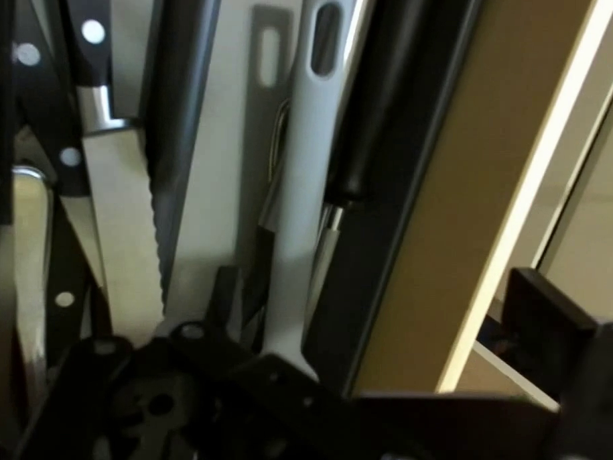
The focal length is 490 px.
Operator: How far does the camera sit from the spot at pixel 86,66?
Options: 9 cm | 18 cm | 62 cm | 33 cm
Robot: 18 cm
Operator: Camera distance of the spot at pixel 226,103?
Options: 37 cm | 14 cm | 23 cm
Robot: 23 cm
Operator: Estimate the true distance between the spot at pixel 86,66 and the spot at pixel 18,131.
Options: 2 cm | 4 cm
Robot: 4 cm
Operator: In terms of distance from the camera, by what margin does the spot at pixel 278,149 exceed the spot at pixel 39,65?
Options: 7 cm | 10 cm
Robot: 7 cm
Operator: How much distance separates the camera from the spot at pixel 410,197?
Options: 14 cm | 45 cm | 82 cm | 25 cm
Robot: 25 cm
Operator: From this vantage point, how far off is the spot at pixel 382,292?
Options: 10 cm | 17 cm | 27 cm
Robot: 27 cm
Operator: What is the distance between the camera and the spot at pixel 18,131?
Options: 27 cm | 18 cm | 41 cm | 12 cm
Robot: 18 cm
